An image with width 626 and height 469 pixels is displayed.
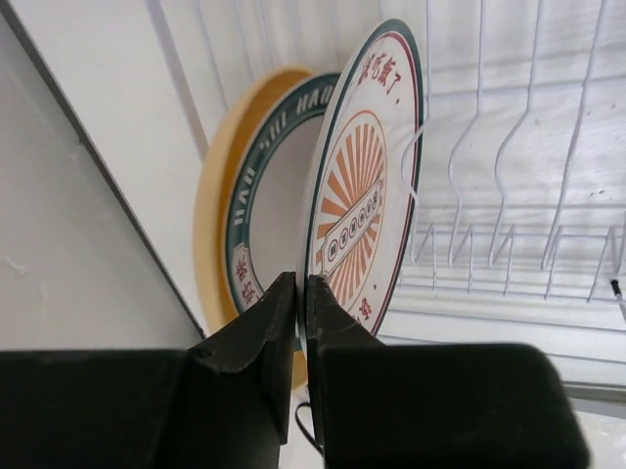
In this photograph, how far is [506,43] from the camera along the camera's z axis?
245mm

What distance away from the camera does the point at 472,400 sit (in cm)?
3.1

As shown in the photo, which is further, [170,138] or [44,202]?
[44,202]

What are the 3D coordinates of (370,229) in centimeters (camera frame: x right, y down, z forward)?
(3.3, -0.7, 23.2)

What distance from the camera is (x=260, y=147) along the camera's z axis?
193 millimetres

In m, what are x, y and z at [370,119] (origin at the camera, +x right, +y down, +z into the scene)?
(0.028, -0.063, 0.200)

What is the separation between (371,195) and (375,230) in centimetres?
2.5

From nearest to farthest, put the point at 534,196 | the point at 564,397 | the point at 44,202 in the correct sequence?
1. the point at 564,397
2. the point at 534,196
3. the point at 44,202

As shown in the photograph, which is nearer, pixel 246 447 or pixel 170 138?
pixel 246 447

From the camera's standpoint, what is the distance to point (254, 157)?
0.191 meters

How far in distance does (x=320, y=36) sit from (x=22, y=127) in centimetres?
36.4

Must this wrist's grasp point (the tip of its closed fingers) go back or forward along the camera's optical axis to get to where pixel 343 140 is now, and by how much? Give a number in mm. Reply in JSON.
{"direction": "forward", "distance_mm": 30}

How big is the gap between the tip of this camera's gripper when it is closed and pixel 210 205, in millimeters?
55

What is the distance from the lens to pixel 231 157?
6.81 inches

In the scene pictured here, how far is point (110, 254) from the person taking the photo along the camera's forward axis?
51.1 centimetres

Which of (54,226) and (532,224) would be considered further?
(54,226)

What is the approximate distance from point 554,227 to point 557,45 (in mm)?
135

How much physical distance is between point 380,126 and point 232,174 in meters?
0.088

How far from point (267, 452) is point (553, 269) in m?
0.322

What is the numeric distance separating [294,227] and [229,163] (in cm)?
8.1

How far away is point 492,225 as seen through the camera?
12.52 inches

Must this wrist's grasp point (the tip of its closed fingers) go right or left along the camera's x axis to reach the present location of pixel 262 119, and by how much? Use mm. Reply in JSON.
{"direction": "left", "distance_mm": 20}

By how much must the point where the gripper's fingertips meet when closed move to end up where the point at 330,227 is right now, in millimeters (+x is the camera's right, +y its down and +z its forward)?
(13, -22, 34)

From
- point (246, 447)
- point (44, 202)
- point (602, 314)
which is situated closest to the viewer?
point (246, 447)

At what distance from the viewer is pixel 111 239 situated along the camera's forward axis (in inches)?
20.27

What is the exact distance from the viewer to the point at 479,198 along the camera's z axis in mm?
309

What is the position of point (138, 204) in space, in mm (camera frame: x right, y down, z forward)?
(-207, -41, 445)
